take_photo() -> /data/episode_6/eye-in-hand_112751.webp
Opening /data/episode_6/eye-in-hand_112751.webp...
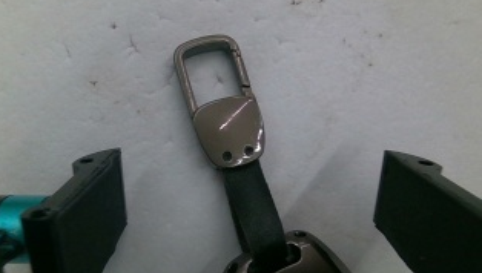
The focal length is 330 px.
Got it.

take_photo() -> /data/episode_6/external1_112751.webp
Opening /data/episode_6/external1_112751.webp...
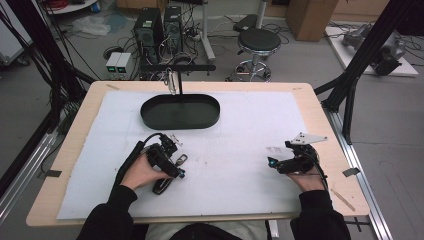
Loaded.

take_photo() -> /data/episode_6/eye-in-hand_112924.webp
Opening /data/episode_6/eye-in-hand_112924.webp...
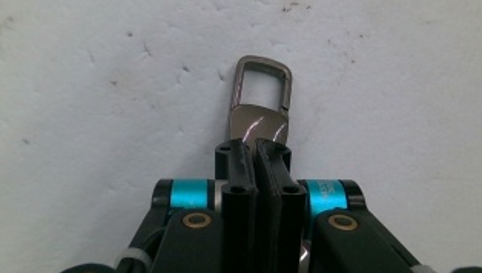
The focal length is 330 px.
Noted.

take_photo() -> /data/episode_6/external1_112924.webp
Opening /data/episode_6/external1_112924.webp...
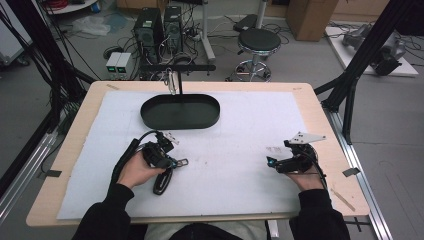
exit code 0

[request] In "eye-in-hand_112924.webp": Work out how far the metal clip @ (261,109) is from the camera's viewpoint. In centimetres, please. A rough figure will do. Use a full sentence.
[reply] The estimated depth of the metal clip @ (261,109) from the camera is 10 cm.
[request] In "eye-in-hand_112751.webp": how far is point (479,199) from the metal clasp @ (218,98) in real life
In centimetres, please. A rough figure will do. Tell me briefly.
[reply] The metal clasp @ (218,98) and point (479,199) are 7 cm apart.
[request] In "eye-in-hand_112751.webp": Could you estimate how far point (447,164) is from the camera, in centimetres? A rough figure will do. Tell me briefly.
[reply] The distance between the lens and point (447,164) is 12 cm.
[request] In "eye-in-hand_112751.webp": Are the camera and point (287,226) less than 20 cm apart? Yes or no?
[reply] Yes.
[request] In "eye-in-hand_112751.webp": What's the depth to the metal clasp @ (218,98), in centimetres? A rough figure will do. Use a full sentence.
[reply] The camera is separated from the metal clasp @ (218,98) by 11 cm.
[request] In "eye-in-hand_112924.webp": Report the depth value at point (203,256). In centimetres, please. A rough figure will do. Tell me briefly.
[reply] Judging by eye, point (203,256) is 6 cm from the camera.
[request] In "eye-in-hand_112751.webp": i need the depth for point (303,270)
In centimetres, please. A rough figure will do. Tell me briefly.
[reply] The depth of point (303,270) is 9 cm.
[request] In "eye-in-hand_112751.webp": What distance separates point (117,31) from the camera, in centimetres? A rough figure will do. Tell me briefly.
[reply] Point (117,31) appears at a camera distance of 11 cm.
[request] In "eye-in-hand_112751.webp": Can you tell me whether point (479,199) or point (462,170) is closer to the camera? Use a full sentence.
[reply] In the depth comparison of point (479,199) and point (462,170), the closer one is point (479,199).
